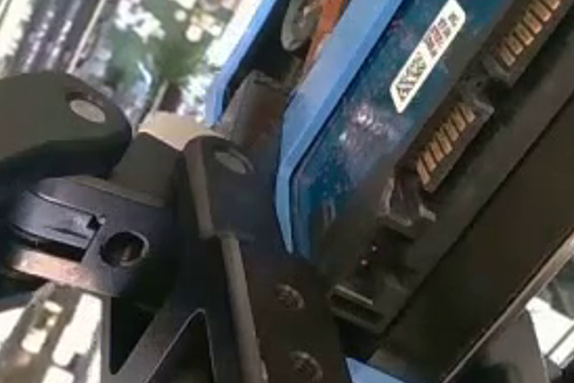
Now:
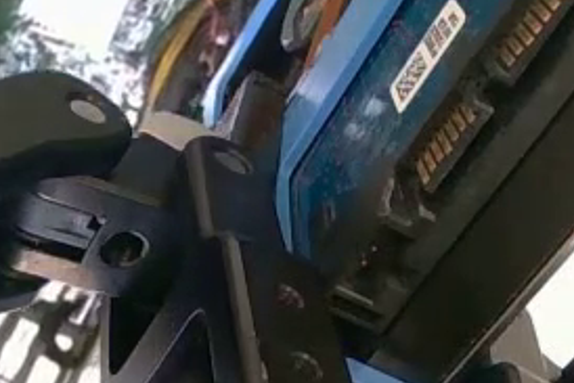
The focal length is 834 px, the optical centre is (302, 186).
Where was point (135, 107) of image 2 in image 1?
hidden
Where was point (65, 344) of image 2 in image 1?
hidden
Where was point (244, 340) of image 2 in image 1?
on the gripper
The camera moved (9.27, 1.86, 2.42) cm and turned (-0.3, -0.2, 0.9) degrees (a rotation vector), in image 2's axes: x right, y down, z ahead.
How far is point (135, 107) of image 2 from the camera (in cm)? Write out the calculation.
Match in image 1: hidden, so can't triangulate
Depth ≈ 44.5 cm
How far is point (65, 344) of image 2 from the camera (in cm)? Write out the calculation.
Match in image 1: hidden, so can't triangulate
Depth ≈ 46.5 cm
